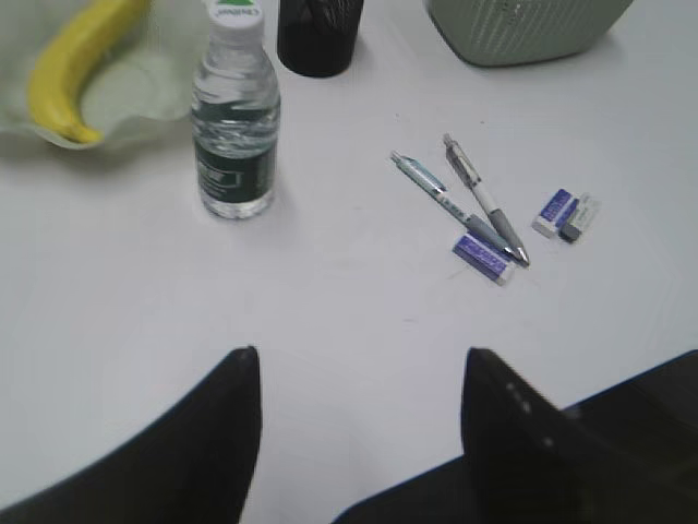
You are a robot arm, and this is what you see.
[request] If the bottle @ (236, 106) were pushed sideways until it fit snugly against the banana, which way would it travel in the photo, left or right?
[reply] Left
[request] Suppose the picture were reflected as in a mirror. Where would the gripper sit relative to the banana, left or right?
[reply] Left
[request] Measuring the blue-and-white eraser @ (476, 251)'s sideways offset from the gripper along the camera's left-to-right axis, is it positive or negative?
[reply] Positive
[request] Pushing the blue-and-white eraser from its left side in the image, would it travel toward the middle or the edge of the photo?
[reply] The edge
